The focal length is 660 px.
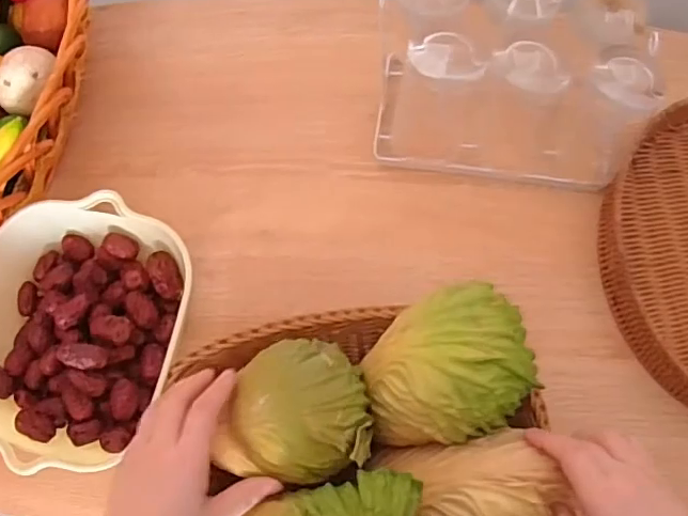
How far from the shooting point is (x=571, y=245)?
608 mm

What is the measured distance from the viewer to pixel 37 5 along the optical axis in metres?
0.579

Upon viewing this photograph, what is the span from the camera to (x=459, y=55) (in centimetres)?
49.2

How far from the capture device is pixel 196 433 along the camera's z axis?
0.414 metres

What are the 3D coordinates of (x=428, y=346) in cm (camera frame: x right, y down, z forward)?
(5.5, 5.9, 42.9)

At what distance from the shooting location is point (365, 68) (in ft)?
2.264

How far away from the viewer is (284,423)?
42.0cm

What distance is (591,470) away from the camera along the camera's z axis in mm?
387

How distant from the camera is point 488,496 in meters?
0.408

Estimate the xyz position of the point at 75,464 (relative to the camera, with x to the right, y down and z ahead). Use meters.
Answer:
(-0.232, 0.170, 0.507)

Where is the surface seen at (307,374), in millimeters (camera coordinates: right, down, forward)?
(-25, 77, 431)

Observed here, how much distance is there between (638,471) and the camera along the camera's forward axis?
37.9cm
